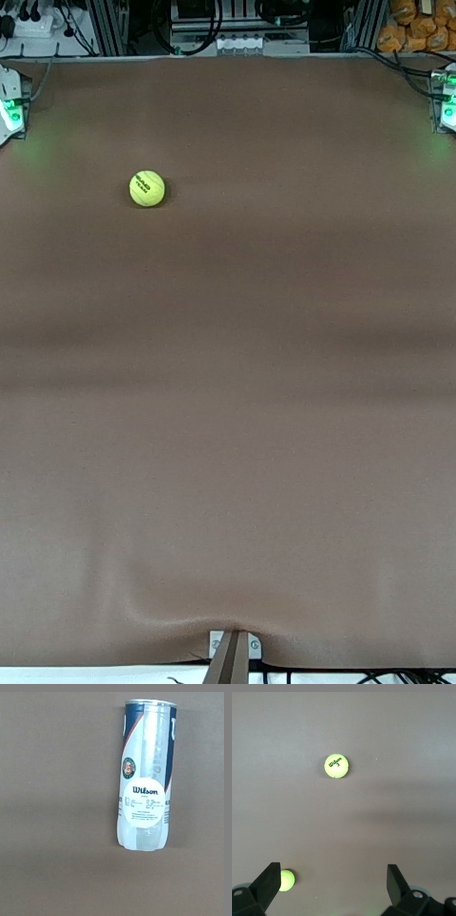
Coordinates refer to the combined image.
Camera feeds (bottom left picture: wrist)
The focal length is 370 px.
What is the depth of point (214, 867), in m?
0.592
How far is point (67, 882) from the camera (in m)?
0.604
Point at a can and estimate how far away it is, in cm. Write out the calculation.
Position in the image: (147, 773)
Endpoints: (140, 851), (151, 700)
Apparent span = sqrt((151 - 140)^2 + (851 - 700)^2) = 151 px
Physical span: about 20.9 cm
Distance = focal length * physical span / apparent span = 370 * 20.9 / 151 = 51.2 cm
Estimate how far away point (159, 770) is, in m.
0.509
